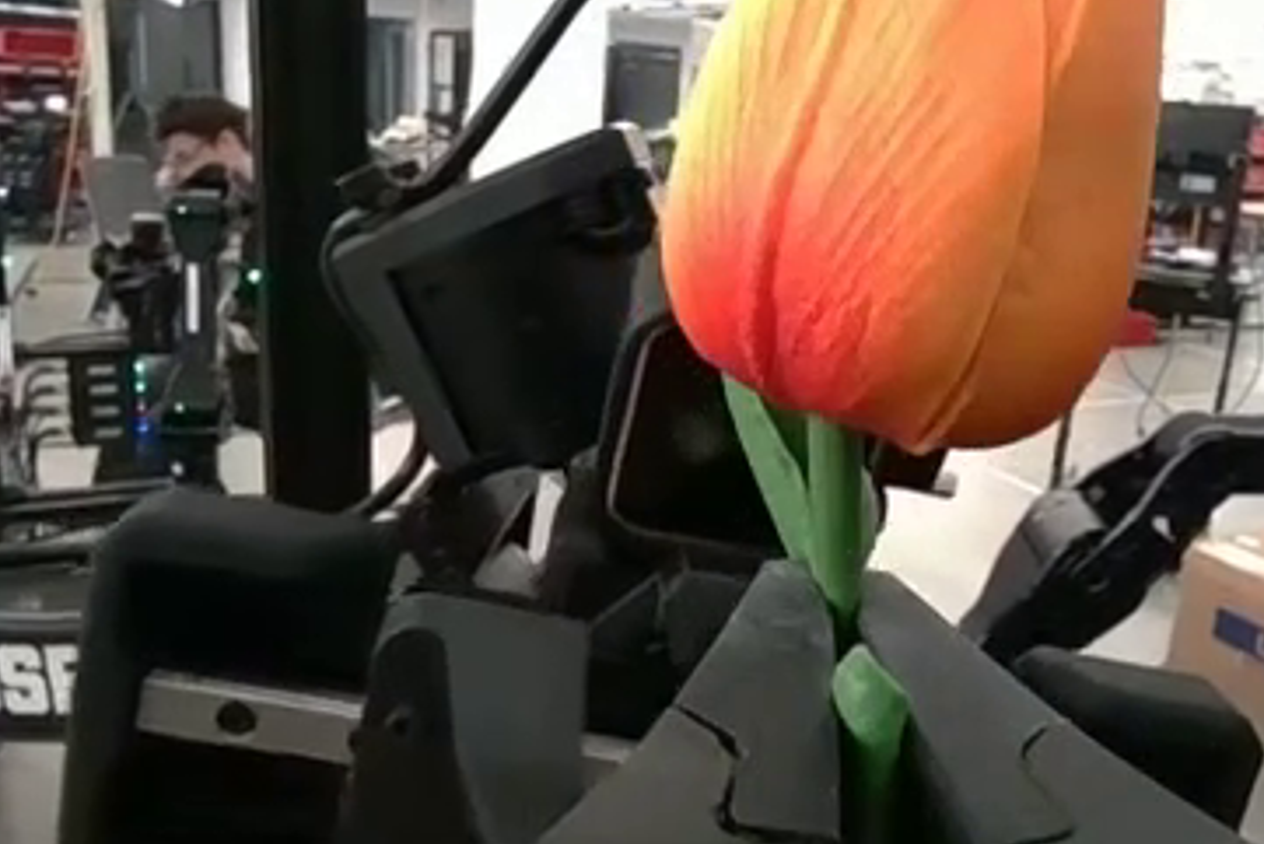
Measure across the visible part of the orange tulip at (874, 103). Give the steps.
True span: about 3.5 cm
Endpoints: (705, 59), (1149, 174)
Apparent span = sqrt((1149 - 705)^2 + (174 - 59)^2) = 459 px
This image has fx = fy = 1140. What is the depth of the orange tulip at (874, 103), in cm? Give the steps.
Depth = focal length * true span / apparent span = 1140 * 3.5 / 459 = 8.7 cm
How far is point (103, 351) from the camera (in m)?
2.267
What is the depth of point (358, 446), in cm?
44.7
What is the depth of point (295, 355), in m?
0.430
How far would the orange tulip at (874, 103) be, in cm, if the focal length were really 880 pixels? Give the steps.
Depth = focal length * true span / apparent span = 880 * 3.5 / 459 = 6.7 cm
